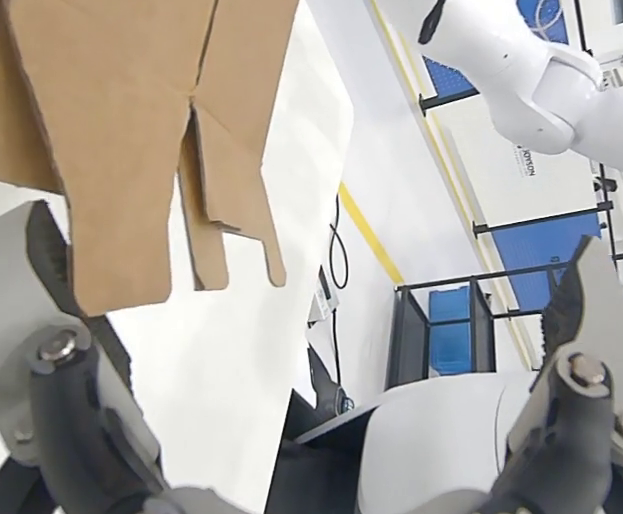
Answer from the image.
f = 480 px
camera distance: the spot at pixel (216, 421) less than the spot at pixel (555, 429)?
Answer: no
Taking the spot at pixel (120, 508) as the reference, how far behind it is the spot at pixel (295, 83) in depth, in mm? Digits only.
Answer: 513
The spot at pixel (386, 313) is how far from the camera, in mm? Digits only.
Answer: 2273
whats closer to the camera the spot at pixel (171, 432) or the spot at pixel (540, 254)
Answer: spot at pixel (171, 432)
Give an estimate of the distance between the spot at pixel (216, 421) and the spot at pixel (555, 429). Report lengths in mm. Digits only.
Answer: 331
